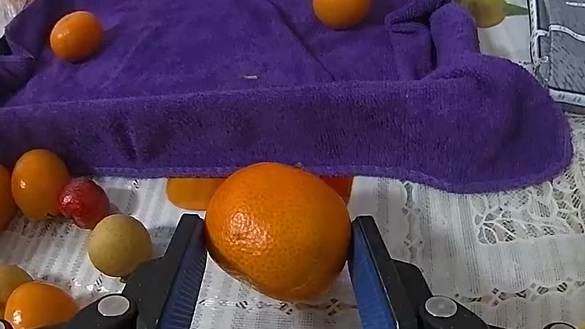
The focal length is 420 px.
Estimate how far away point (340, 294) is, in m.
0.13
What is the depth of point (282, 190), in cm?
11.2
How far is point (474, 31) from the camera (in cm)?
16.7
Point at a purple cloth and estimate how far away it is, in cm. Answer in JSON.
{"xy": [217, 71], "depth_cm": 23.5}
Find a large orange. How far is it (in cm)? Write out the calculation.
Position in the image: (274, 222)
Opposite edges: (215, 191), (343, 265)
Apparent size = sqrt((343 - 215)**2 + (265 - 191)**2) = 148 px
True size ~ 4.1 cm
Depth = focal length * true size / apparent size = 420 * 4.1 / 148 = 11.6 cm
